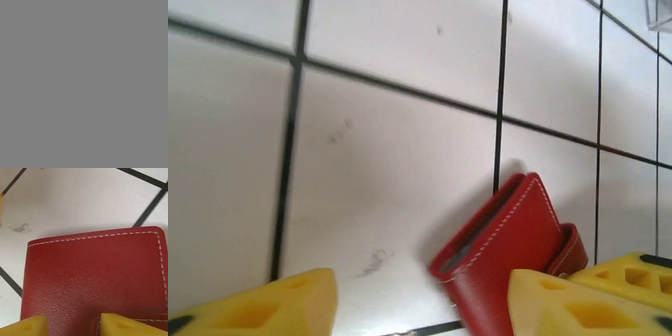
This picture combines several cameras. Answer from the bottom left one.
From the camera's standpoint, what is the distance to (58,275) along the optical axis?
11.7cm

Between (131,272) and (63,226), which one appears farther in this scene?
(63,226)

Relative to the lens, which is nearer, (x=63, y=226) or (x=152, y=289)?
(x=152, y=289)

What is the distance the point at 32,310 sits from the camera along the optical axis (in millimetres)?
116

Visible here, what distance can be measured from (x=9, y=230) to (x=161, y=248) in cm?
10.1

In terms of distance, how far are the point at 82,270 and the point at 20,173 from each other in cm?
10.3

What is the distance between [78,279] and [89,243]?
19 mm

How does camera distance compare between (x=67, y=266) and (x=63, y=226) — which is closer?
(x=67, y=266)

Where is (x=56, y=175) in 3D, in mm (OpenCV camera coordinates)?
(-19, -54, 160)

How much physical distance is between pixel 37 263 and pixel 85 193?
0.057 metres

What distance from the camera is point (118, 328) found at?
7.9 cm

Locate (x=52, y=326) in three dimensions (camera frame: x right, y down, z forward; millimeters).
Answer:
(-15, 35, 109)

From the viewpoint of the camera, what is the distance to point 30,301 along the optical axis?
11.8 centimetres

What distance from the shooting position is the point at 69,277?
115 mm

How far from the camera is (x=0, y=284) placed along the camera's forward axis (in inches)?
5.72

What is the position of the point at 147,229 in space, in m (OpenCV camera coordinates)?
(0.030, -0.011, 0.112)

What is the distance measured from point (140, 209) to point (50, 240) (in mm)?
54

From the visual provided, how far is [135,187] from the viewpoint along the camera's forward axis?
0.138m

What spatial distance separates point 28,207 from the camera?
15.9 centimetres

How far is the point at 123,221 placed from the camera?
133 millimetres

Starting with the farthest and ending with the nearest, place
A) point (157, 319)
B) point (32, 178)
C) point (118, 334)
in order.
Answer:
point (32, 178) → point (157, 319) → point (118, 334)

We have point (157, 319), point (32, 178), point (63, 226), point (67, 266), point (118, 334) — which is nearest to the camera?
point (118, 334)
